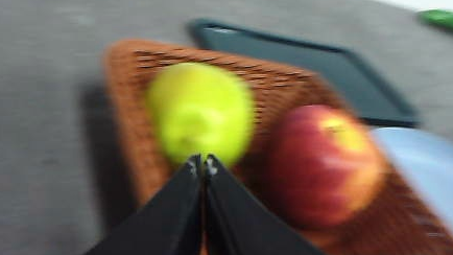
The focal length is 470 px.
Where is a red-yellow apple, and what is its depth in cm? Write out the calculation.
Position in the image: (324, 164)
Edges: (278, 126), (361, 210)
Apparent size = √((361 - 278)² + (210 - 126)²) = 118 px
Actual size ≈ 7.0 cm
Depth = focal length · actual size / apparent size = 470 · 7.0 / 118 = 27.9 cm
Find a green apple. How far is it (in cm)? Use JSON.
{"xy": [201, 113], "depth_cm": 26.4}
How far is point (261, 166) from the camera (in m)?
0.340
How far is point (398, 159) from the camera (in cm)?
47.0
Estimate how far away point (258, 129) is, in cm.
39.4
